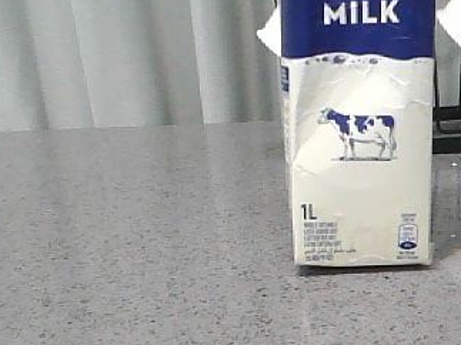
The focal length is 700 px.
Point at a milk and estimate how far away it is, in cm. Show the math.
Position in the image: (360, 113)
Edges: (283, 104), (431, 104)
Apparent size = 431 - 283 = 148 px
True size ≈ 7.3 cm
Distance from the camera = focal length · true size / apparent size = 700 · 7.3 / 148 = 34.5 cm
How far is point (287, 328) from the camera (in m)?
0.33
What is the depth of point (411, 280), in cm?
37.0
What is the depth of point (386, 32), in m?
0.33
